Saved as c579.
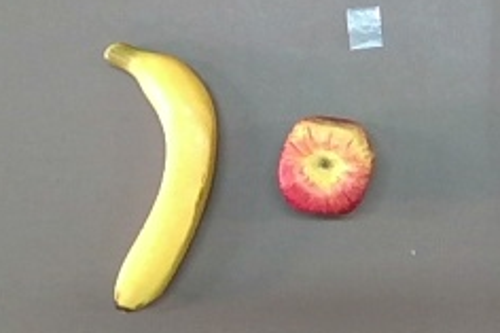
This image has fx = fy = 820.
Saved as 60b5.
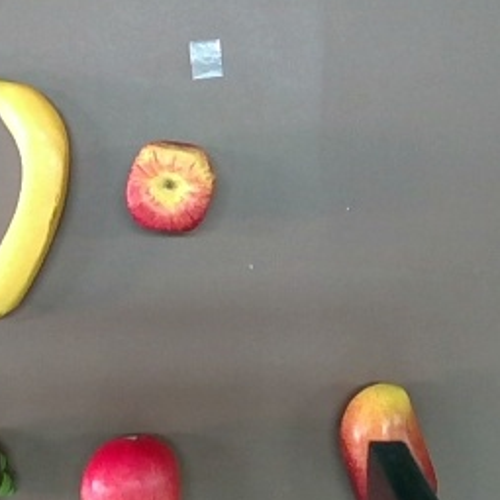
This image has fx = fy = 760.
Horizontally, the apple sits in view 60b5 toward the left.
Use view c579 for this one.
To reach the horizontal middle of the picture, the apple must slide left.
